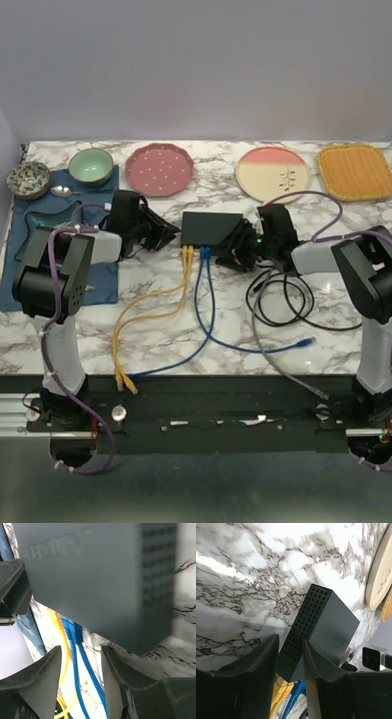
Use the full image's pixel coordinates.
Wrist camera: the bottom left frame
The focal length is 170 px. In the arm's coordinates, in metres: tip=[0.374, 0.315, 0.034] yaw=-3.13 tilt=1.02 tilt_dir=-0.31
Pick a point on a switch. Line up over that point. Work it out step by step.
Switch: pixel (91, 574)
Where the gripper would land: (97, 642)
Gap right in the image ≈ 0.027 m (as if seen from straight overhead; perspective puts the point's pixel left of the landing spot)
Gap up in the image ≈ 0.074 m
Image right, in the arm's axes = (cos(yaw), sin(yaw)) = (cos(-3.13), sin(-3.13)) = (-1.000, -0.012)
Image up, in the arm's axes = (-sin(yaw), cos(yaw)) = (0.012, -1.000)
Move = gap right × image right + gap up × image up = 0.027 × (-1.000, -0.012) + 0.074 × (0.012, -1.000) = (-0.026, -0.074) m
New position = tip + move = (0.374, 0.315) + (-0.026, -0.074) = (0.348, 0.241) m
Distance to move = √((-0.026)² + (-0.074)²) = 0.078 m
Lined up to begin with (within 0.02 m)? 0.078 ≥ 0.02, so no
